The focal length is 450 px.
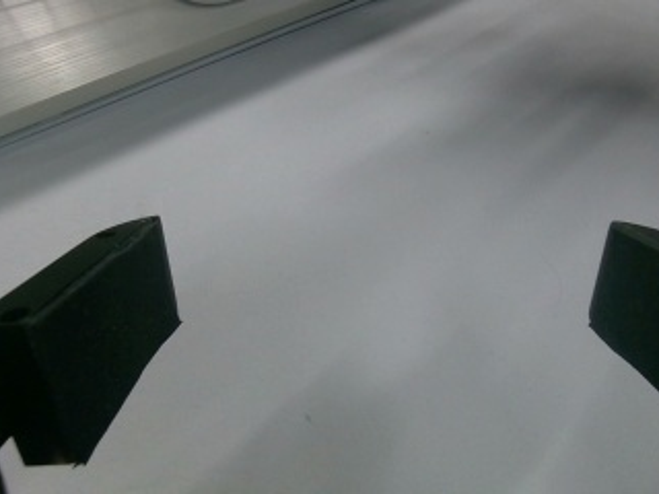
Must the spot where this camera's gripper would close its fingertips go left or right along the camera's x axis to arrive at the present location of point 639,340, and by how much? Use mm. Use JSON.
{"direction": "right", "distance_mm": 43}

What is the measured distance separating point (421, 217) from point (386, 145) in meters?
0.05

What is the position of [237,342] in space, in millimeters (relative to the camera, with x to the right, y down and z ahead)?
(-31, 32, 152)

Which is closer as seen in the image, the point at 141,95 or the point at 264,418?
the point at 264,418

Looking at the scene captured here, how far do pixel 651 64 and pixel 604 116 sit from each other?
0.07 meters

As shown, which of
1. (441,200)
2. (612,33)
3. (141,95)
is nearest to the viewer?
(441,200)

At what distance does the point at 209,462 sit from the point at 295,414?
0.03m

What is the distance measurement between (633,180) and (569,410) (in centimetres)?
12.4

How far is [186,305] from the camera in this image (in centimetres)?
16.2

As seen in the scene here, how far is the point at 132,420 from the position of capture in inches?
5.37

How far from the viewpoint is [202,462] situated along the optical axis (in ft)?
0.42

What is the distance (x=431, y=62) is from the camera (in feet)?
0.88

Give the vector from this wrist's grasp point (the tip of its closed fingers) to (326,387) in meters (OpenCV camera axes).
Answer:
(-0.016, 0.042, 0.030)

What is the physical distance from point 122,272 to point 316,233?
0.354 feet

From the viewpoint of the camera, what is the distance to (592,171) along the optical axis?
0.20 meters

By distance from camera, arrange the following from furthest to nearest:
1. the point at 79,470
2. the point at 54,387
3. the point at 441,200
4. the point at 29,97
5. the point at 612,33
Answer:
the point at 612,33 → the point at 29,97 → the point at 441,200 → the point at 79,470 → the point at 54,387

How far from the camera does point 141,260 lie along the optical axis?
84 millimetres

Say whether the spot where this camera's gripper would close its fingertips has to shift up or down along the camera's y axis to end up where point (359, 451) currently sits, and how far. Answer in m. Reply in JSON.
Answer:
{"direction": "down", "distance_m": 0.057}

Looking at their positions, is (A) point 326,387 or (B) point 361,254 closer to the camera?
(A) point 326,387

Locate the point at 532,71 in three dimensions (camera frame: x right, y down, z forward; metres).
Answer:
(0.122, -0.106, 0.261)

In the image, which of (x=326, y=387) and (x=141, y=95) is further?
(x=141, y=95)

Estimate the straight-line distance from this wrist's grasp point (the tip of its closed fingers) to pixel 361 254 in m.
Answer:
0.06

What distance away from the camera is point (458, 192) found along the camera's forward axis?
7.70 inches

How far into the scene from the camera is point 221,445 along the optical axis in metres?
0.13

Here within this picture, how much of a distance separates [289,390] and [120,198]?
0.385 ft

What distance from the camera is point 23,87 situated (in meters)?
0.23

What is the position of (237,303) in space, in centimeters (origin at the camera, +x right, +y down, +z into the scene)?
(-3.3, 2.0, 16.2)
